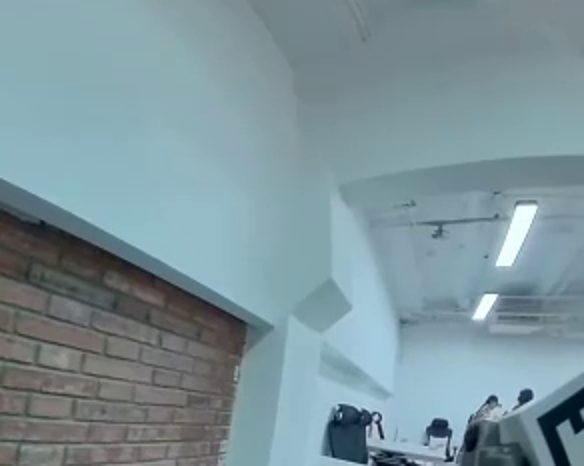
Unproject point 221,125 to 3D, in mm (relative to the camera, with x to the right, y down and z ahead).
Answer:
(-228, -386, 1080)

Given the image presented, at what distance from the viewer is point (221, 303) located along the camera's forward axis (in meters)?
0.958

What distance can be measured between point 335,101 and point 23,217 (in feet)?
5.642

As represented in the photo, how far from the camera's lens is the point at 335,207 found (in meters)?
1.453

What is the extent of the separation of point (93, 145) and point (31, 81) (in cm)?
18.7

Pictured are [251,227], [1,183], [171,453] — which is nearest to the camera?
[1,183]

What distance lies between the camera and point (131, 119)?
2.288ft

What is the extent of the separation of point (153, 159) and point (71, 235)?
0.284 meters

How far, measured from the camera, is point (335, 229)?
138.2 cm

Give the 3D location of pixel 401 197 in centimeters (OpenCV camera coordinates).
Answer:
(54.2, -18.9, 163.0)

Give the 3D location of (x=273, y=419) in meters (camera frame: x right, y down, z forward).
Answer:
(-0.034, 0.684, 1.006)

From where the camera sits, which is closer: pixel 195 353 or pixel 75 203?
pixel 75 203

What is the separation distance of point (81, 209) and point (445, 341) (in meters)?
6.167

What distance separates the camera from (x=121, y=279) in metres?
0.711

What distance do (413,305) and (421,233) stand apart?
2.375 meters

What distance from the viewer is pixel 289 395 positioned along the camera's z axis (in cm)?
111.7

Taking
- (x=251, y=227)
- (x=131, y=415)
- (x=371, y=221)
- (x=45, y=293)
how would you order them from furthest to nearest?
(x=371, y=221) > (x=251, y=227) > (x=131, y=415) > (x=45, y=293)

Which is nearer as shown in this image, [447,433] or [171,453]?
[171,453]

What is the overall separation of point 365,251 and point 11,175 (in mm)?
3035

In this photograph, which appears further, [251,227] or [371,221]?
[371,221]

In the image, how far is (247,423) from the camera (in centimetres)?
101.9

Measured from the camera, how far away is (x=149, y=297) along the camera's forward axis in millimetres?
788

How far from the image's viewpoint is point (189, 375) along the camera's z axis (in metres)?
0.873
